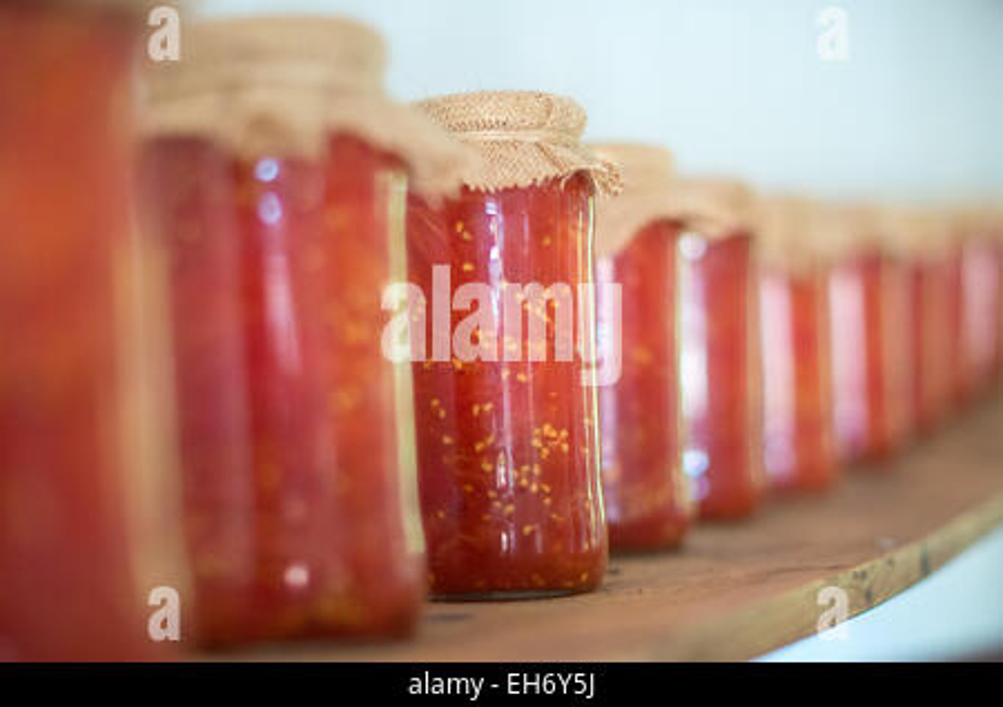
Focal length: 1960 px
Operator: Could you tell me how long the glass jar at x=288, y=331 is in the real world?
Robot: End to end, the glass jar at x=288, y=331 spans about 16.4 cm.
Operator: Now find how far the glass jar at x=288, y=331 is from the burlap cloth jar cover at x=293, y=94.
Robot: The straight-line distance between the burlap cloth jar cover at x=293, y=94 and the glass jar at x=288, y=331 is 6.2 cm.
